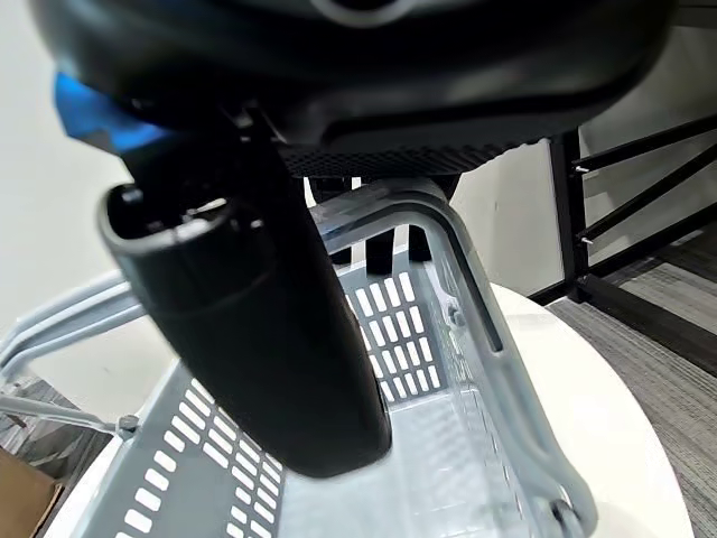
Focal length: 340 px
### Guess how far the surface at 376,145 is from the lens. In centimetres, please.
6.1 cm

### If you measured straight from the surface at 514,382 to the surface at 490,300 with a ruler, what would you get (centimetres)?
3.2 cm

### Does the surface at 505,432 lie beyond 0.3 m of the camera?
No

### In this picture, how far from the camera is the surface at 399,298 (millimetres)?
317 mm

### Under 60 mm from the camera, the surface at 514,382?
No

